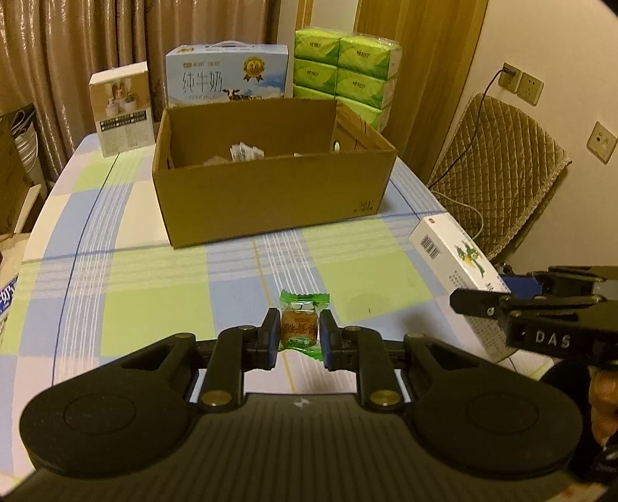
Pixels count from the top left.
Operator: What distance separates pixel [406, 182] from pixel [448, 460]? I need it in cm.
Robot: About 59.6 cm.
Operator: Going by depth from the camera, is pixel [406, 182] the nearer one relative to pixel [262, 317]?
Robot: nope
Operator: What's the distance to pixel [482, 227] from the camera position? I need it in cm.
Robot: Looks like 79.6 cm.
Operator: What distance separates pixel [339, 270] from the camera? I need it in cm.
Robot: Pixel [339, 270] sits about 39.4 cm away.
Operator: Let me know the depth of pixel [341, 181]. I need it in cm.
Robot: The camera is 39.6 cm from pixel [341, 181].
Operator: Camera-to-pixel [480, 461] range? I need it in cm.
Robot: Depth: 3.4 cm.
